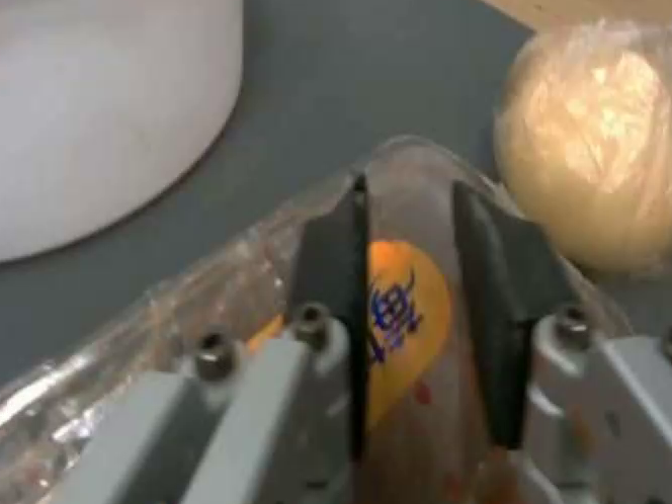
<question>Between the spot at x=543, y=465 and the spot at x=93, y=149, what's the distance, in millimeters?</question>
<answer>180 mm</answer>
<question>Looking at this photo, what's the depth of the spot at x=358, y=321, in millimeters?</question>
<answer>94 mm</answer>
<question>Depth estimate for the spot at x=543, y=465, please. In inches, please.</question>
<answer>3.6 in</answer>
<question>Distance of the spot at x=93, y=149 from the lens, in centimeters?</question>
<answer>19.6 cm</answer>
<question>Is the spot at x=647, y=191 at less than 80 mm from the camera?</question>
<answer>No</answer>
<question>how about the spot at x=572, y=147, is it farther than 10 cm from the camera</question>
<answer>Yes</answer>
